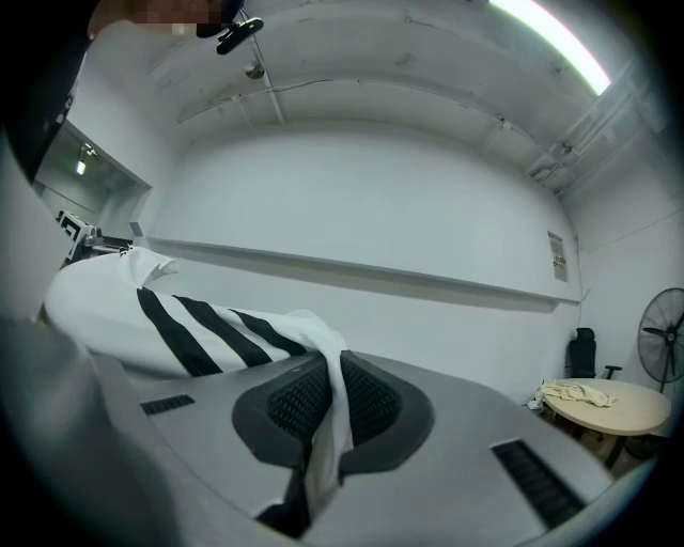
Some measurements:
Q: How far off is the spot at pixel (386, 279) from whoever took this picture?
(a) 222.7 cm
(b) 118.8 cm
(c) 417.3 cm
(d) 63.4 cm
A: (b)
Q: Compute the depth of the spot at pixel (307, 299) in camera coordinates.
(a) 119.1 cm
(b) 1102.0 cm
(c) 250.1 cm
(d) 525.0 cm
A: (a)
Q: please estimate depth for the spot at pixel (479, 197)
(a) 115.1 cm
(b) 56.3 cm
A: (a)
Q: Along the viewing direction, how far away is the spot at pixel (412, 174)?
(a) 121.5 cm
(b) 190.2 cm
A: (a)
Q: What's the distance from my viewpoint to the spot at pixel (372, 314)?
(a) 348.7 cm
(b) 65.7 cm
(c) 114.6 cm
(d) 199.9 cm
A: (c)
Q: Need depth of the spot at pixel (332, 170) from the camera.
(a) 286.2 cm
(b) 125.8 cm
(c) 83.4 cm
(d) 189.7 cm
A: (b)
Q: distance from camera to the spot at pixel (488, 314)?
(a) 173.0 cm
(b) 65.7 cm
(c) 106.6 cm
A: (c)
